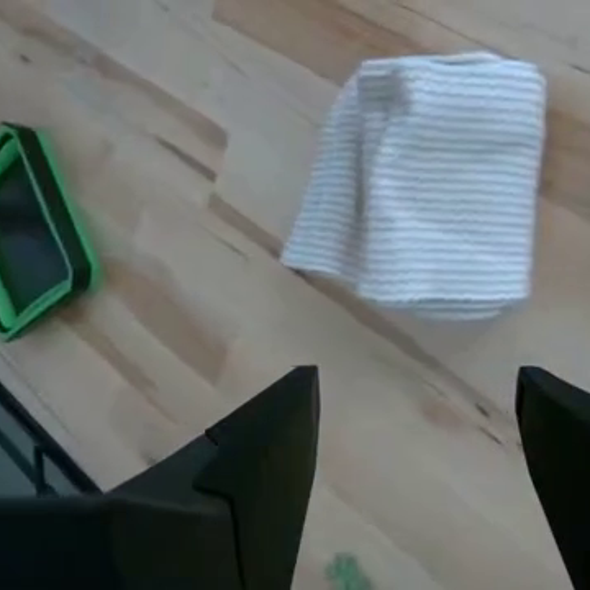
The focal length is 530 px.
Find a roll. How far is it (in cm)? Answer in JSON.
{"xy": [425, 181], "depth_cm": 17.6}
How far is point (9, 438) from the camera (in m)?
0.417
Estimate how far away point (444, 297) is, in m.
0.179
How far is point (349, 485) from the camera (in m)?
0.266
